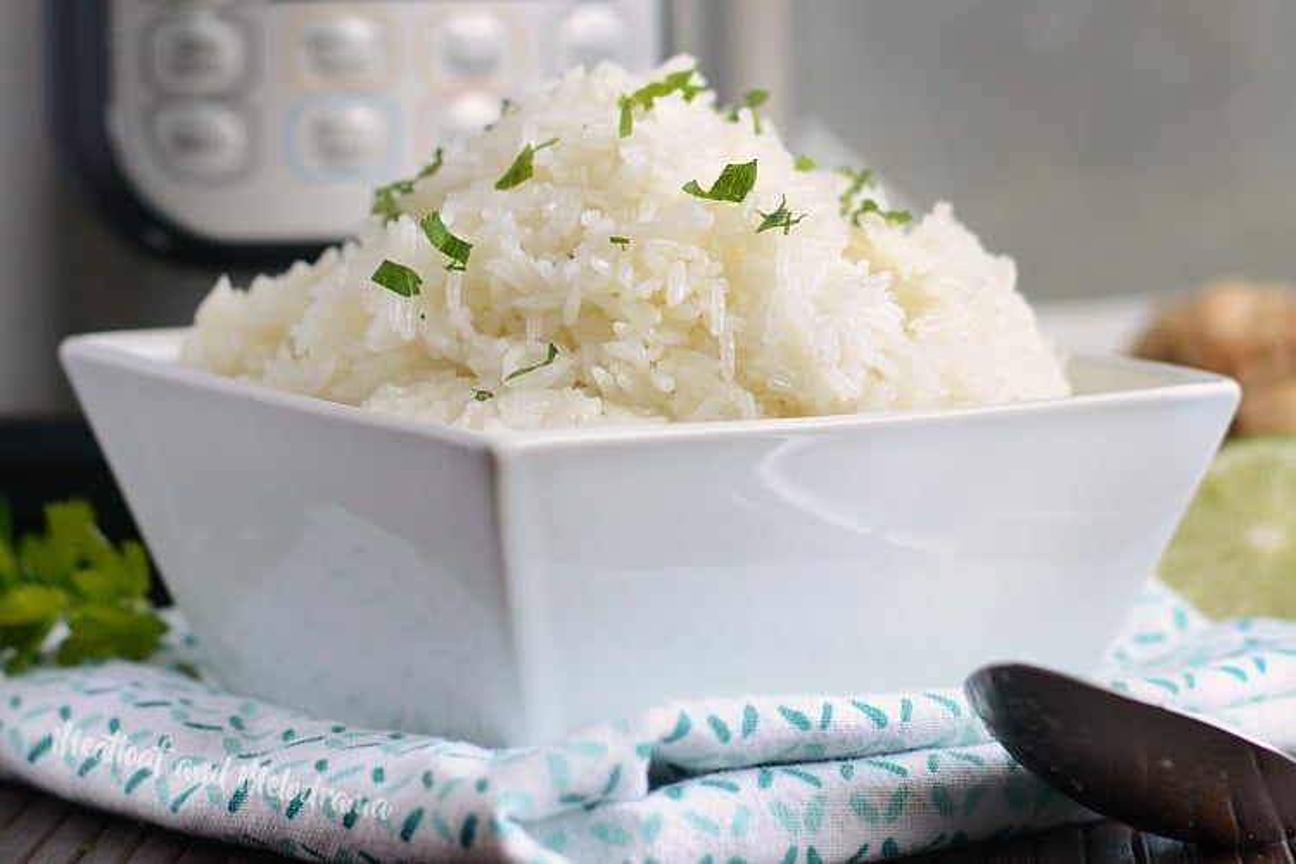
the green herb leaf at (109, 635) camera range: 425 mm
sensor-to-control panel button at (199, 54) distance: 524 mm
the white square bowl at (633, 538) camera depth: 338 mm
3D dist the green herb leaf at (109, 635) to the mound of rice at (640, 285): 126 mm
3D distance between the chopped green herb garnish at (654, 95) and the control panel button at (199, 54): 161 mm
the spot at pixel (857, 292) depth from viewpoint: 363 mm
line length the spot at pixel (491, 410) to the bowl rim at (163, 362): 83 mm
the mound of rice at (640, 285) z distance from camera: 360 mm
